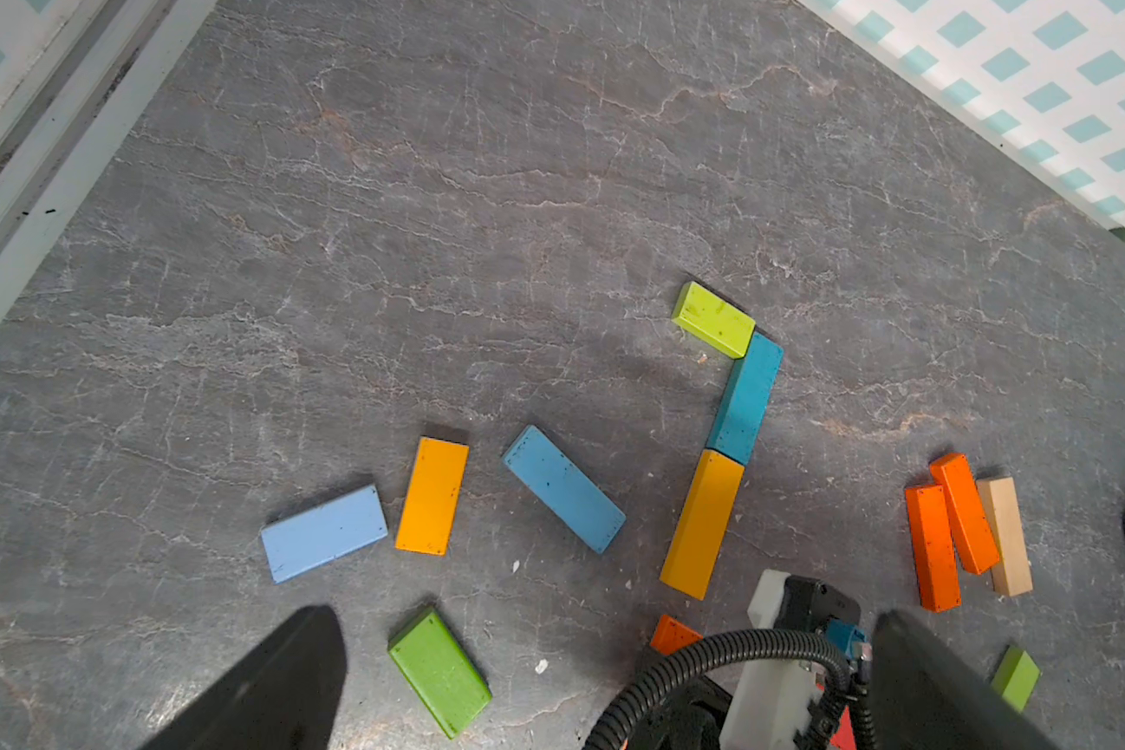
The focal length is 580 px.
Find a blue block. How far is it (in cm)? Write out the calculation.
Position in the image: (544, 469)
Endpoints: (515, 441), (613, 537)
Apparent size = √((613 − 515)² + (537 − 441)²) = 137 px
True size ≈ 8.7 cm
Distance from the camera = focal length × true size ÷ apparent size = 580 × 8.7 ÷ 137 = 36.8 cm
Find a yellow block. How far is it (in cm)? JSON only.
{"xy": [706, 512], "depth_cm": 40.4}
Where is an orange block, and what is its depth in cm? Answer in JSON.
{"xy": [972, 534], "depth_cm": 48.2}
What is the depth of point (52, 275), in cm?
30.8
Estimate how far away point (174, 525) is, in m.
0.309
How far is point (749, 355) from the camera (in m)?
0.436
